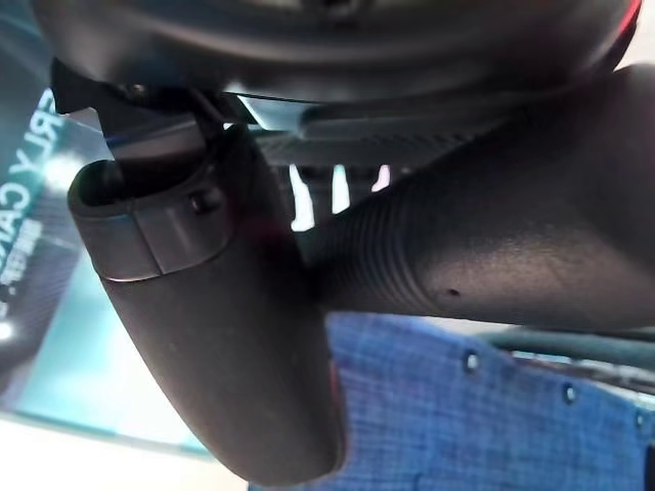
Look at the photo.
Depth ordering question: the spot at (640, 255) in front of the spot at (390, 197) relative to the camera? Return a boolean. Answer: true
distance camera the spot at (315, 247) Answer: The camera is separated from the spot at (315, 247) by 7.3 centimeters.
Looking at this photo, would you say the spot at (374, 306) is nearer to the camera than the spot at (496, 50)? Return a boolean. Answer: false
